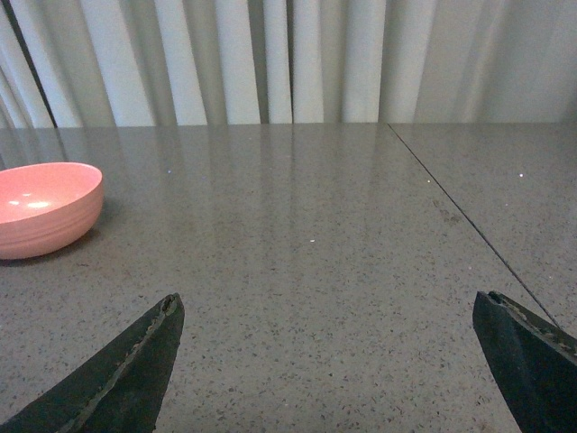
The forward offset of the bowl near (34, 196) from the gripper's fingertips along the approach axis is 28 cm.
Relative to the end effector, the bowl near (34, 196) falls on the left.
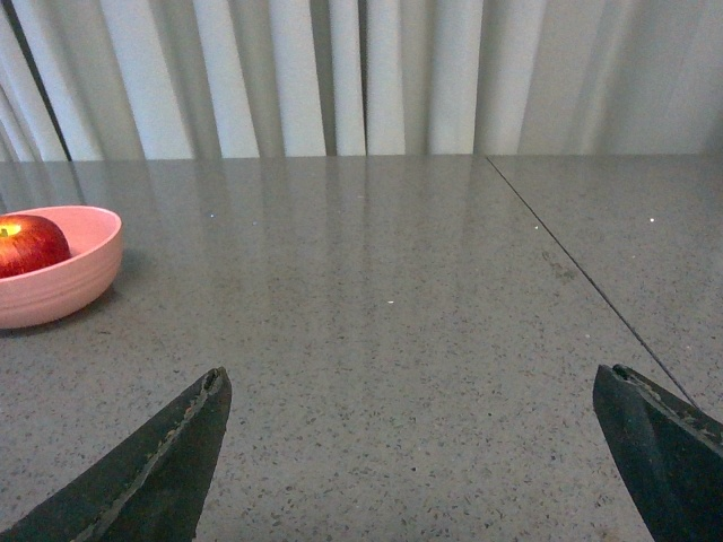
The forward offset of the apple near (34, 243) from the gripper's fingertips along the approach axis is 22 cm.
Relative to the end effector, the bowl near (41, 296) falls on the left.
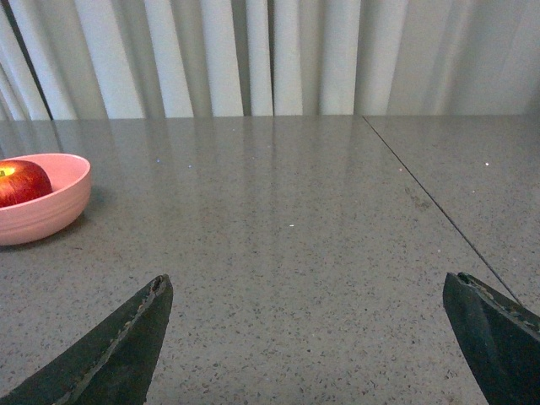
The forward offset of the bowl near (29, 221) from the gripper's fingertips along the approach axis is 17 cm.
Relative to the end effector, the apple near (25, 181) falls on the left.
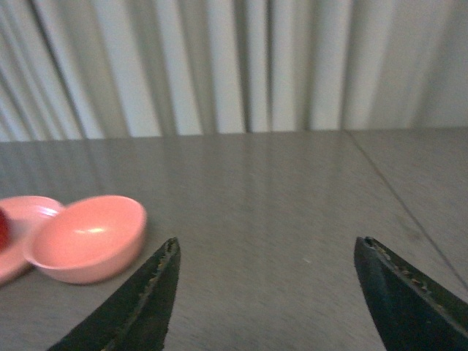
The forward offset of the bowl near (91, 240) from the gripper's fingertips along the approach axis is 24 cm.
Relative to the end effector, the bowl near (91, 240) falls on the left.
